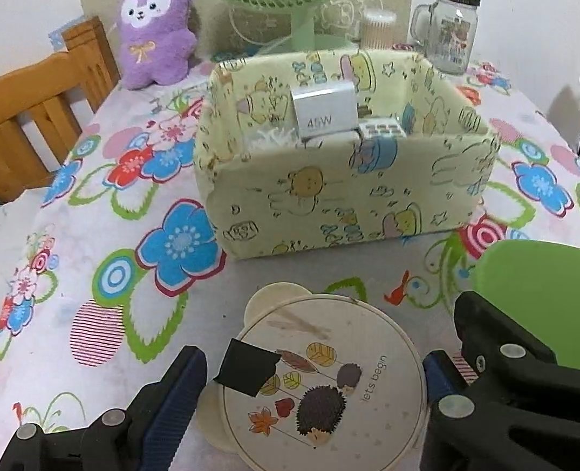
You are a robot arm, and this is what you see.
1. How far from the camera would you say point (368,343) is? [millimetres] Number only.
113
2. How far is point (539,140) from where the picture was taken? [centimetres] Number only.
34.2
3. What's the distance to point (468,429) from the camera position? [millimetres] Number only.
50
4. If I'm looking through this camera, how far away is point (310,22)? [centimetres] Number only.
41.8
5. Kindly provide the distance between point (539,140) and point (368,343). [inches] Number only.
16.5
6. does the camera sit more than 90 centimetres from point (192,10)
no
